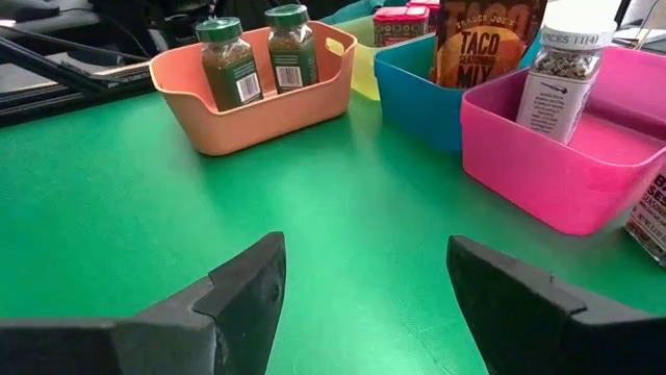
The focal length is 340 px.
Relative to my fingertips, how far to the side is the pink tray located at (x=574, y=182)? 134 mm right
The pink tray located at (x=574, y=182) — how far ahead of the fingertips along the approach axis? 100 mm
